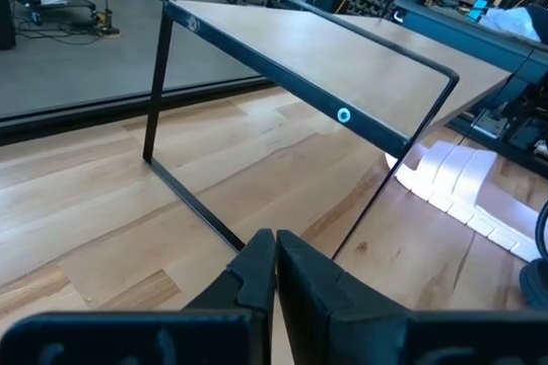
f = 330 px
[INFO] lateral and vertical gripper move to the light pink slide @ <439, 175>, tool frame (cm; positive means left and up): [-24, -8]
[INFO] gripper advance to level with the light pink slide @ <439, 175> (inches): 12
